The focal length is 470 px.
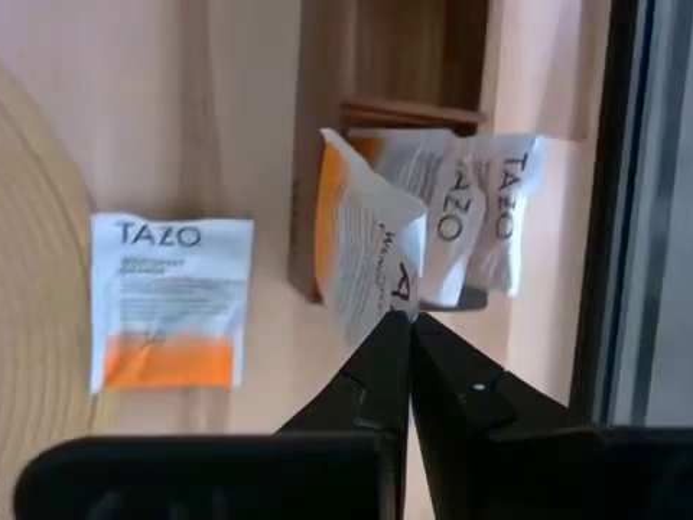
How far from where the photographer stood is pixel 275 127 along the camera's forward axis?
224mm

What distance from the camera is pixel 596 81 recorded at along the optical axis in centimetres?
27.8

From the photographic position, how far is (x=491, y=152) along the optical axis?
0.588ft

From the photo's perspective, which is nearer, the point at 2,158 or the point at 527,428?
the point at 527,428

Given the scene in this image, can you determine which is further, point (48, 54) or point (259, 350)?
point (259, 350)

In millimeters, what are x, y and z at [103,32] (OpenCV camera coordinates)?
(-102, -95, 199)

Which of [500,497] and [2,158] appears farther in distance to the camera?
[2,158]

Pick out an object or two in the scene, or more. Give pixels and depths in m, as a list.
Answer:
- white-and-orange sachet (373,260): 0.113 m

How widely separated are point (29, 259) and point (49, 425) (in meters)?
0.076

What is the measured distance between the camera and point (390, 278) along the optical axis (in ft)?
0.356

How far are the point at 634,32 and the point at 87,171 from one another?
305 millimetres

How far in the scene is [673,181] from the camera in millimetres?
306

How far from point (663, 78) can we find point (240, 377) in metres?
0.311

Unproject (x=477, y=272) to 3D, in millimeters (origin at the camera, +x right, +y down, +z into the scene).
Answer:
(54, 5, 189)

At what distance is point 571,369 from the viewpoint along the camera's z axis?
1.006 feet

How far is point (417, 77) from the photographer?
0.240m

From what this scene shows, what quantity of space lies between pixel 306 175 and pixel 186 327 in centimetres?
9.2

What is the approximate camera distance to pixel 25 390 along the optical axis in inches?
8.33
